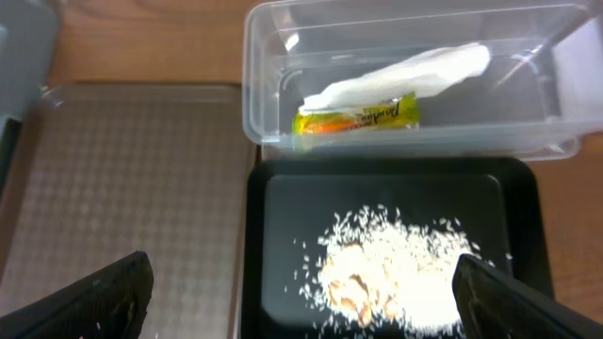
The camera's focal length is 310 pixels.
range to the black tray at <480, 191> from gripper tips = 28.9 cm
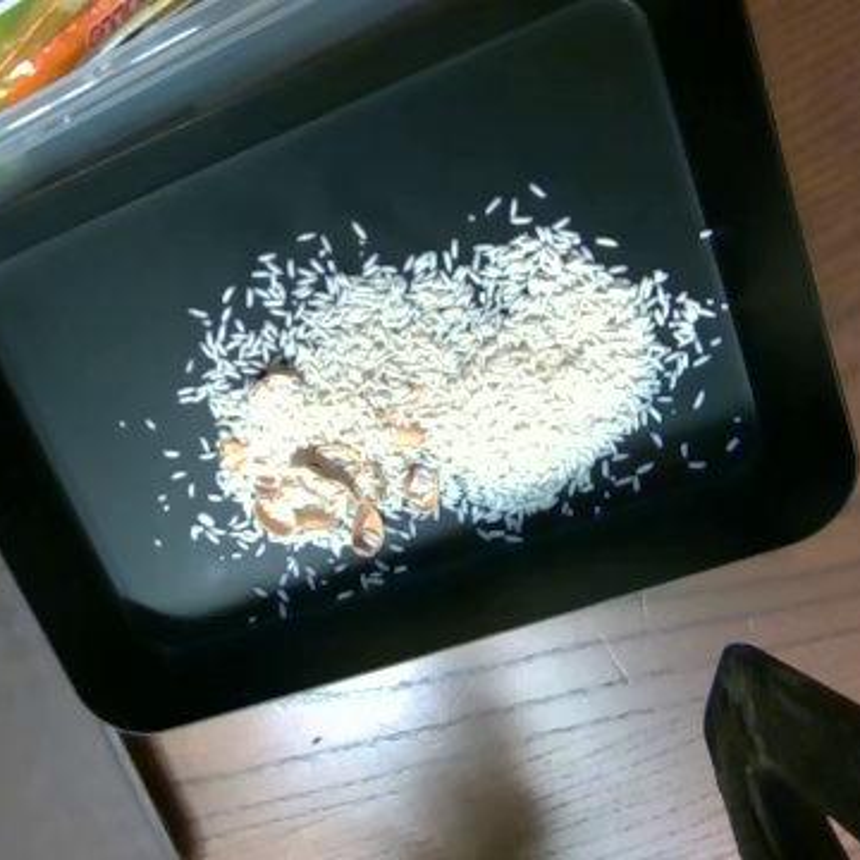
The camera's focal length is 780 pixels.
range to the black tray at <591, 96> from gripper tips = 22.2 cm
